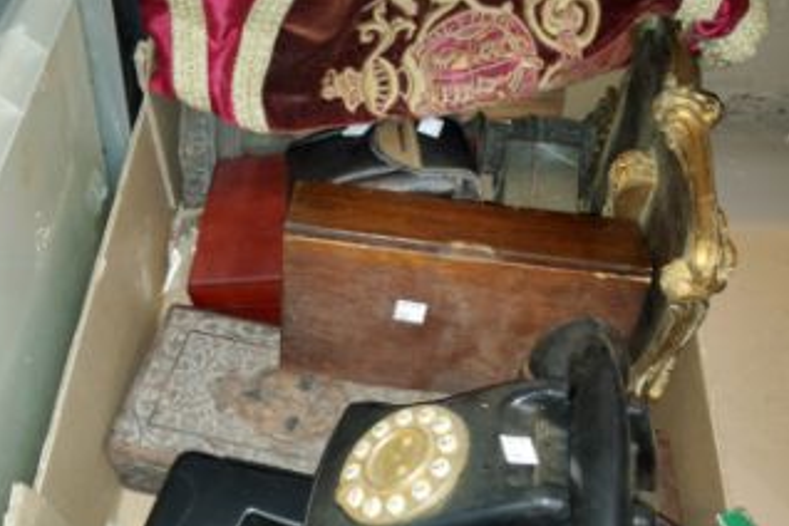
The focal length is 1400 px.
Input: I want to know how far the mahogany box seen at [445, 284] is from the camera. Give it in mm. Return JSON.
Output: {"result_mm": 937}
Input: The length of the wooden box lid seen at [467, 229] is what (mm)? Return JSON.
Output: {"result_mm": 241}
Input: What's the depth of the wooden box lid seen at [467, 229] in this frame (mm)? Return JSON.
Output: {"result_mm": 935}
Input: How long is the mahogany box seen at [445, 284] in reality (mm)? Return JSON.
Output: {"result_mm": 244}
